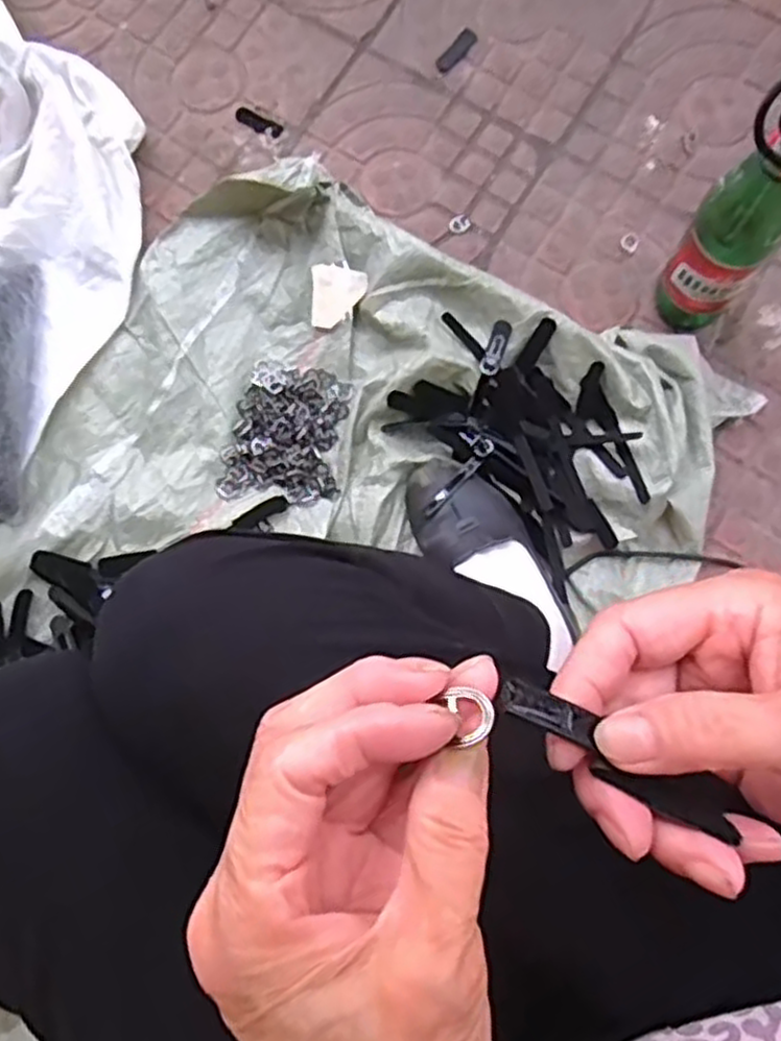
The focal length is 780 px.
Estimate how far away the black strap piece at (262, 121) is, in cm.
85.1
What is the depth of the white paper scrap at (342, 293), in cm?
77.5
